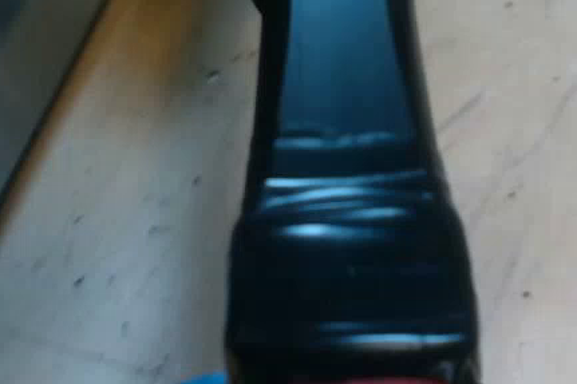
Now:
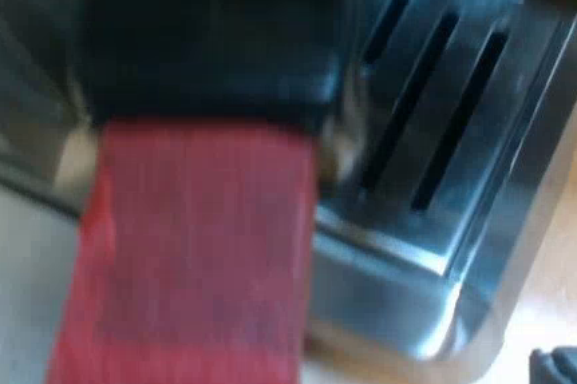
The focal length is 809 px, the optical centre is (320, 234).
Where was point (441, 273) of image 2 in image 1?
out of view
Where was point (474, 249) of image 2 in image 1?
out of view
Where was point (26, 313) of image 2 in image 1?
out of view
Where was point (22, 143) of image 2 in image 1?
out of view
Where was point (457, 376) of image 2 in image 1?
out of view
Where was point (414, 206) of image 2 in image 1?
out of view
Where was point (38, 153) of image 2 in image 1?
out of view
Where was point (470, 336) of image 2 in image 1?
out of view
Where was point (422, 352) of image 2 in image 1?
out of view
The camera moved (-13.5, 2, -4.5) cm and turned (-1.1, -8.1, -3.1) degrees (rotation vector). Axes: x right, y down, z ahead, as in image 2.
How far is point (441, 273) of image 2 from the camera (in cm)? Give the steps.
In image 1: out of view, so can't triangulate
Depth ≈ 21.5 cm
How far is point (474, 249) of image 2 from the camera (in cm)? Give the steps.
In image 1: out of view, so can't triangulate
Depth ≈ 21.8 cm
